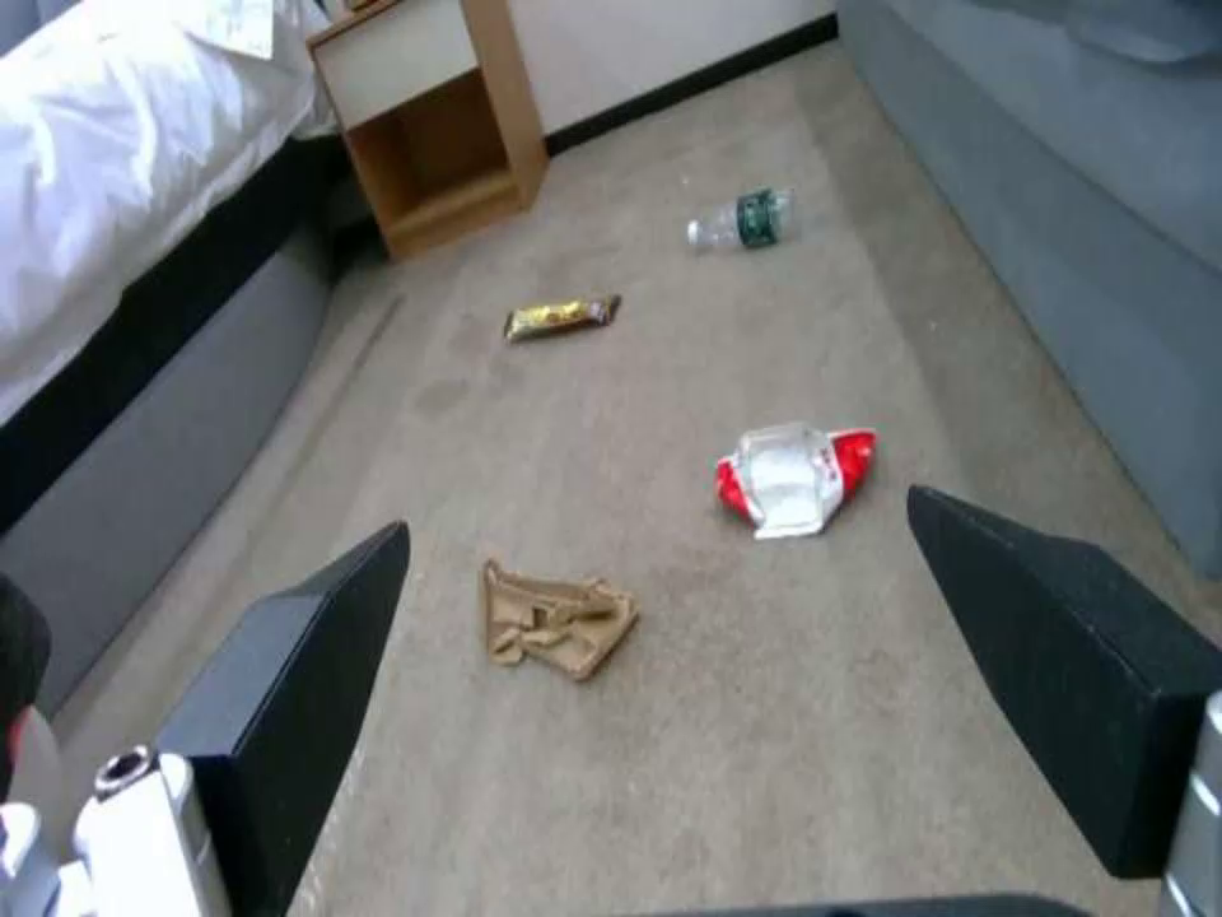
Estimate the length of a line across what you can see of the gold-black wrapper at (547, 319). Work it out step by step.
Real span: about 20.4 cm
Edges: (504, 327), (617, 307)
Apparent span = sqrt((617 - 504)^2 + (327 - 307)^2) = 115 px
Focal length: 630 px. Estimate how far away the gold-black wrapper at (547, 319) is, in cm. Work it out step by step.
Distance from the camera = focal length * real span / apparent span = 630 * 20.4 / 115 = 111.8 cm
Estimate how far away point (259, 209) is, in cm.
133.2
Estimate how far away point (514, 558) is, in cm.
72.0
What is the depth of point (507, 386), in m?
1.004
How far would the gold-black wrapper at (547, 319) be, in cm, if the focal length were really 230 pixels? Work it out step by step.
Distance from the camera = focal length * real span / apparent span = 230 * 20.4 / 115 = 40.8 cm
